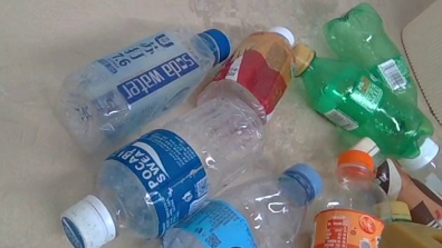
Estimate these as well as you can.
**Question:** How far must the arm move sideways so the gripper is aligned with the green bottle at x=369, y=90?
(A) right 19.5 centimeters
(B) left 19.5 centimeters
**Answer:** (A)

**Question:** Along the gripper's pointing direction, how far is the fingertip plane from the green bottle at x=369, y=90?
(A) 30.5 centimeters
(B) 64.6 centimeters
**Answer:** (A)

